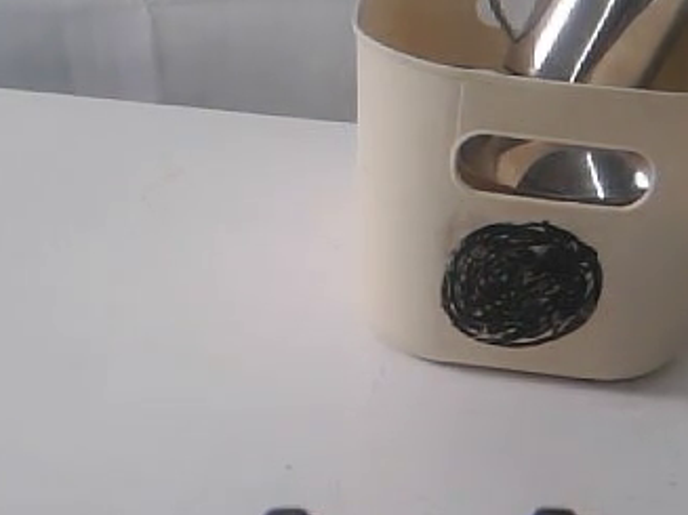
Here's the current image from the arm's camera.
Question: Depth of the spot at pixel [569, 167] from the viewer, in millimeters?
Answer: 424 mm

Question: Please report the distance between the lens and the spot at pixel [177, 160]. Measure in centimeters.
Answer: 65.3 cm

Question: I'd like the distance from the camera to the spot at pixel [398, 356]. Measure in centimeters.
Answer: 47.6 cm

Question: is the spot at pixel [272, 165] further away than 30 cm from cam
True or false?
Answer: True

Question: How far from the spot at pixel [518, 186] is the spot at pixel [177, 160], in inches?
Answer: 11.4 in

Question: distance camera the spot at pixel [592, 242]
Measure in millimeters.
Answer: 420 mm

